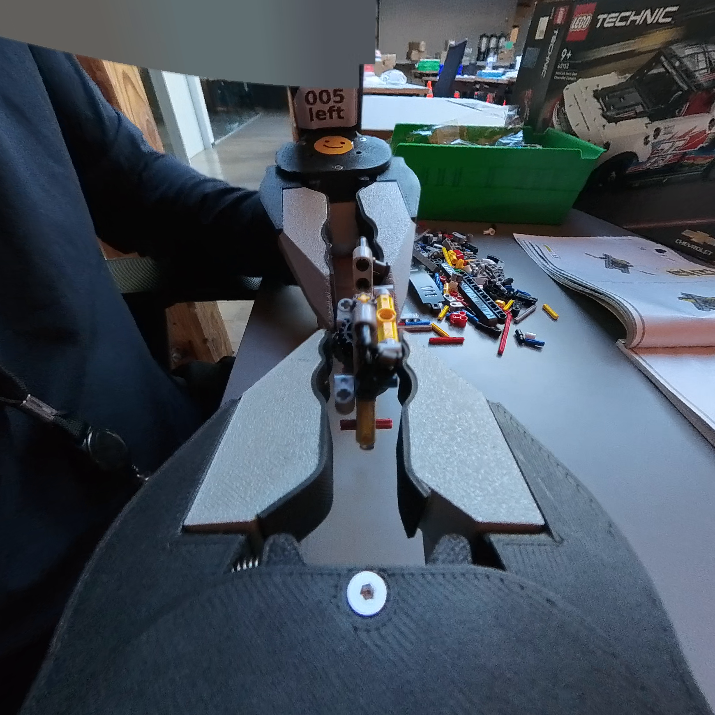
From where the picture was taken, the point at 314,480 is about 0.071 m away.
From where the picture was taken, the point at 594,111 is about 0.523 m away.
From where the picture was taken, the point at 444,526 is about 0.066 m away.
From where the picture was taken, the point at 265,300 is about 0.348 m away.
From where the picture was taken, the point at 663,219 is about 0.462 m away.
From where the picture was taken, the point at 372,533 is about 0.172 m away.
